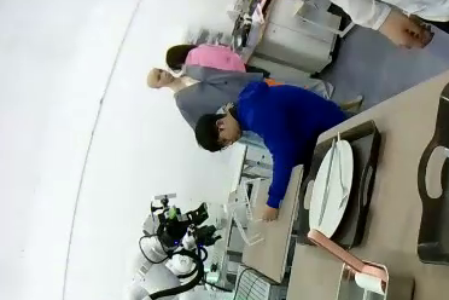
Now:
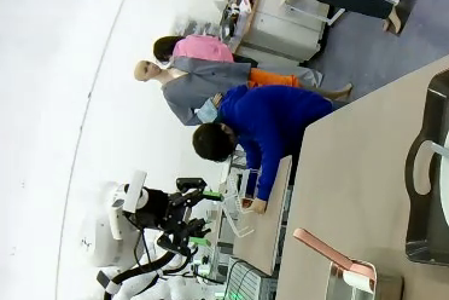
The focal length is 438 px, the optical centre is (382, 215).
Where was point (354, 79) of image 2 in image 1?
[365, 90]
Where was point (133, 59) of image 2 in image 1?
[146, 67]
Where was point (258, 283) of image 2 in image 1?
[267, 290]
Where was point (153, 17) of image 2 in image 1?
[166, 26]
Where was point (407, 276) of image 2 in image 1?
[418, 277]
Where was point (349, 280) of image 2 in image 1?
[361, 282]
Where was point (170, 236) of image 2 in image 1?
moved
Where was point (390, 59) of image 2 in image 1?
[401, 72]
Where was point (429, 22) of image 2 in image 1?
[440, 35]
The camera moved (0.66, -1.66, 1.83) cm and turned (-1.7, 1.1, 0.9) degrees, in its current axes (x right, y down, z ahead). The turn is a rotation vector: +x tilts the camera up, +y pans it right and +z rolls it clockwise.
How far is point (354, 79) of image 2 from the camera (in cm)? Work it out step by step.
Same point in image 1: (365, 90)
Lens distortion: too large to triangulate
Depth by eye ~ 339.9 cm
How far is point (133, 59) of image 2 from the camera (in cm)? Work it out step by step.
Same point in image 1: (146, 67)
Lens distortion: too large to triangulate
Depth by eye ~ 417.8 cm
